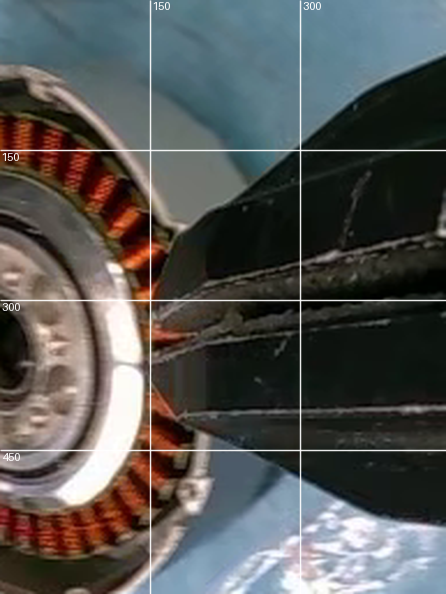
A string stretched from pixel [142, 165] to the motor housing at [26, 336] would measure 41 millimeters.
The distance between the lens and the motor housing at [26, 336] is 155 millimeters.
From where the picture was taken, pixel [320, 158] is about 73 millimeters away.
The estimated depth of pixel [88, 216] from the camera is 143 millimeters.
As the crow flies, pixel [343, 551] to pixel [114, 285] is 60 millimeters.
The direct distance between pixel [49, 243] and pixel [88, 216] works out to 9 millimeters.
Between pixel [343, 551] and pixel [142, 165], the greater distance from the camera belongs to pixel [343, 551].
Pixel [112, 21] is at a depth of 169 millimeters.
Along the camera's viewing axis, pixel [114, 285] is 141 millimeters out.
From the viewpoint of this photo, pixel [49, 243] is 147 millimeters away.
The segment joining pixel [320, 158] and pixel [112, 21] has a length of 107 millimeters.
